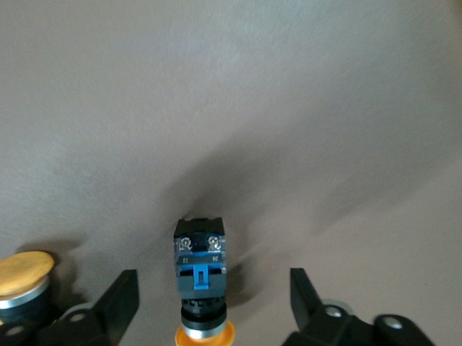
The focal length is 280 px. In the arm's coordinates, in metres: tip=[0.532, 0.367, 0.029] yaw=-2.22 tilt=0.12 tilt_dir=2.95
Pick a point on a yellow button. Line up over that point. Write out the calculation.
Yellow button: at (23, 270)
Going straight down, the gripper lands at: (214, 275)
Gap right in the image: about -0.112 m
Gap up in the image: about 0.005 m
Image right, in the arm's axes = (cos(yaw), sin(yaw)) = (cos(-2.22), sin(-2.22)) = (-0.605, -0.797)
Image up, in the arm's axes = (-sin(yaw), cos(yaw)) = (0.797, -0.605)
Move = gap right * image right + gap up * image up = -0.112 * (-0.605, -0.797) + 0.005 * (0.797, -0.605) = (0.072, 0.086) m
Goal = tip + move = (0.532, 0.367) + (0.072, 0.086) = (0.604, 0.453) m
Distance to move = sqrt(0.072^2 + 0.086^2) = 0.112 m
Already lined up (within 0.02 m)? 0.112 >= 0.02, so no
